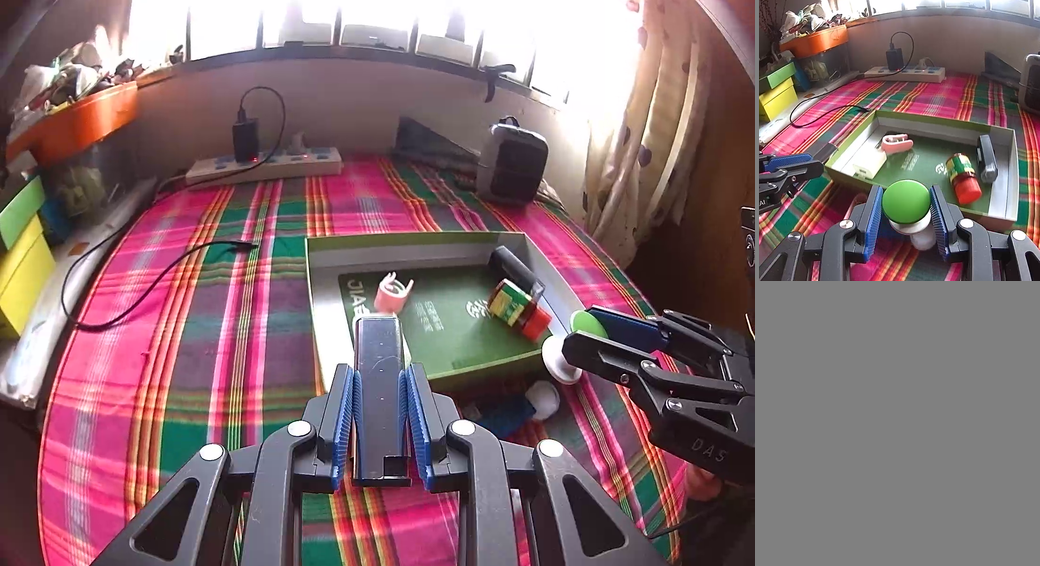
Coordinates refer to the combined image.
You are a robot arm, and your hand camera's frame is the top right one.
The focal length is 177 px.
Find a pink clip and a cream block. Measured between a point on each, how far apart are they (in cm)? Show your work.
Pink clip: pixel (896, 141), depth ≈ 26.6 cm
Cream block: pixel (869, 166), depth ≈ 23.0 cm
Gap across the image ≈ 4.8 cm
Depth gap = 26.6 - 23.0 = 3.6 cm
Distance = √(gap across the image² + depth gap²) = √(4.8² + 3.6²) = 6.0 cm
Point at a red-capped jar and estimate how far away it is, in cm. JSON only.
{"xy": [962, 177], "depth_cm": 18.8}
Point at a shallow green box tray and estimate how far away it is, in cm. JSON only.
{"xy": [1003, 212], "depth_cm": 17.6}
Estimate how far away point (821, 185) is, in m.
0.242
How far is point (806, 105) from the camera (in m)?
0.483
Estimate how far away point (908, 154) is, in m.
0.267
